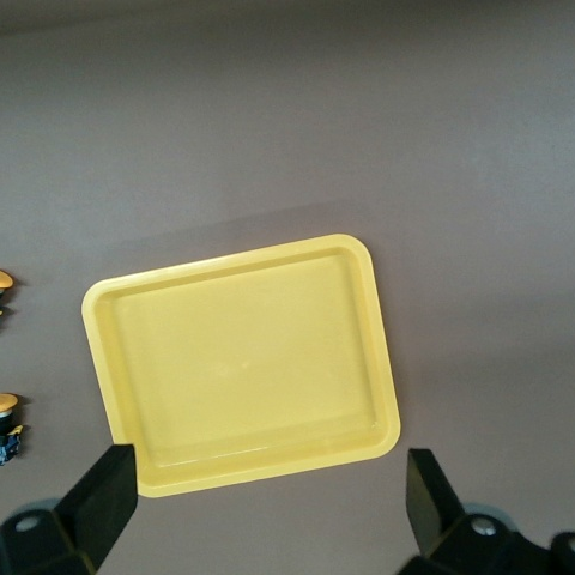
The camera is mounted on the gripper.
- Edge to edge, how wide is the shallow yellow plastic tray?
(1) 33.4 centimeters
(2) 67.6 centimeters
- 1
